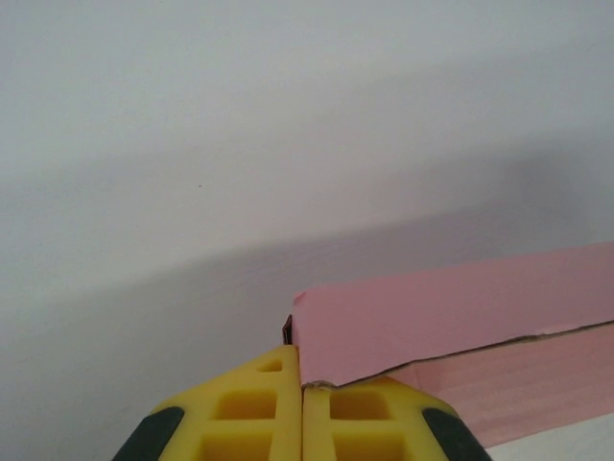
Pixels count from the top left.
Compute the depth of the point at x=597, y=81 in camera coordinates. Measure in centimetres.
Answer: 29.4 centimetres
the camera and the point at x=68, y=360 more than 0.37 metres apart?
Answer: no
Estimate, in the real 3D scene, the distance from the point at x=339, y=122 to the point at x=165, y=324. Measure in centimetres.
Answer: 16.4 centimetres
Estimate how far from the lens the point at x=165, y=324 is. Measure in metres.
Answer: 0.189 metres
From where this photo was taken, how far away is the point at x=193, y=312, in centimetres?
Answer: 19.3 centimetres
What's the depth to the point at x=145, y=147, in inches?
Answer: 9.0 inches
